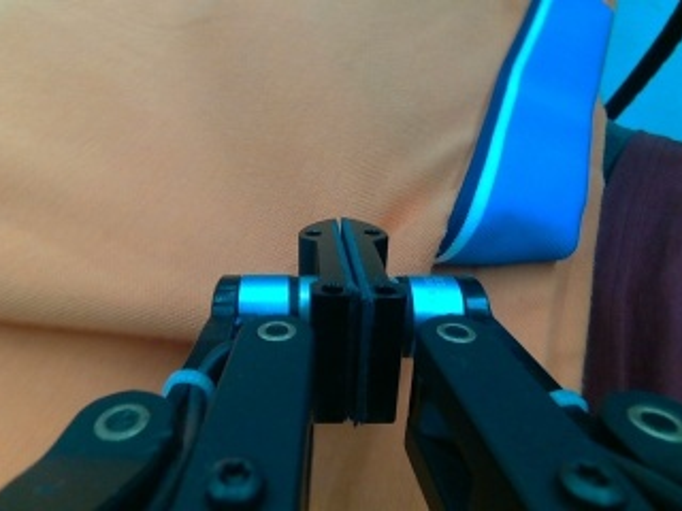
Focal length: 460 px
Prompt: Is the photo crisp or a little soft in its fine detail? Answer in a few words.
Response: A little soft

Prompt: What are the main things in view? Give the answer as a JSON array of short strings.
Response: ["black gripper", "orange cloth", "blue striped band", "dark purple fabric"]

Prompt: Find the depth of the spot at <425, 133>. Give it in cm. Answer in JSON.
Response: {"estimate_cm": 18.1}

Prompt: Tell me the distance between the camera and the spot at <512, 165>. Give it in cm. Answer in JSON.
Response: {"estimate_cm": 16.0}

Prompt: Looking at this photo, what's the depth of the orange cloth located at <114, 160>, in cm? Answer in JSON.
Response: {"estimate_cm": 16.7}

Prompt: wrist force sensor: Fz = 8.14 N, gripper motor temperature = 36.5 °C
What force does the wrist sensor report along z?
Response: The wrist sensor reports a z force of 8.14 N.

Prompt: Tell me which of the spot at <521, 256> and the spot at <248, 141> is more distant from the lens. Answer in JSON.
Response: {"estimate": "spot at <248, 141>"}

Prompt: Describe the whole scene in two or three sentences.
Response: A black two-fingered gripper with its fingers together reaches in over a spread of light orange cloth. A blue band with a lighter stripe lies at the upper right, and dark purplish fabric is visible at the right edge.

